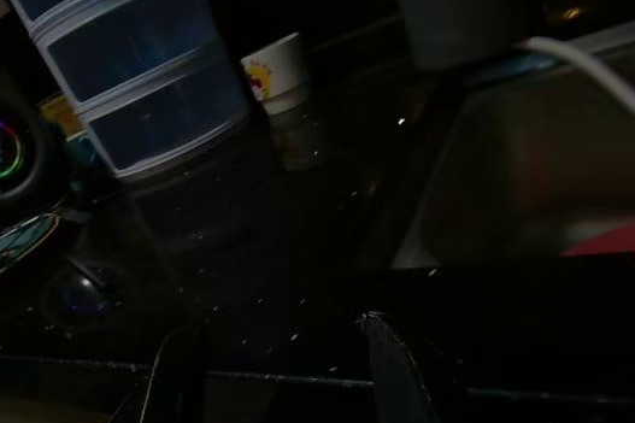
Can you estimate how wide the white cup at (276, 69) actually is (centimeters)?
7.5 cm.

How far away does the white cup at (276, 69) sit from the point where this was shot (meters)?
0.630 m.

